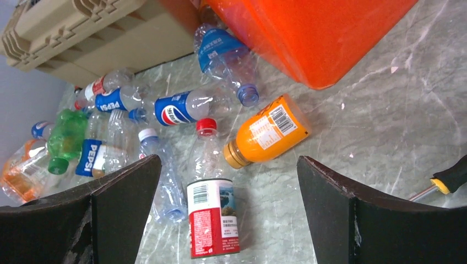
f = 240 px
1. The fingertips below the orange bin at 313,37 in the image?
Yes.
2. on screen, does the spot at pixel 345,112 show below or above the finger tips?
Above.
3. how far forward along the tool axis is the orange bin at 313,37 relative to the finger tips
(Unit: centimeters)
Roughly 14.5 cm.
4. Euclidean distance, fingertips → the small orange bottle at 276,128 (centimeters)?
Roughly 14.9 cm.
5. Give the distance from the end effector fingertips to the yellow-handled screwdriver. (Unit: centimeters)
Roughly 22.0 cm.
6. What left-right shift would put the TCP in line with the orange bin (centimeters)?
8.2 cm right.
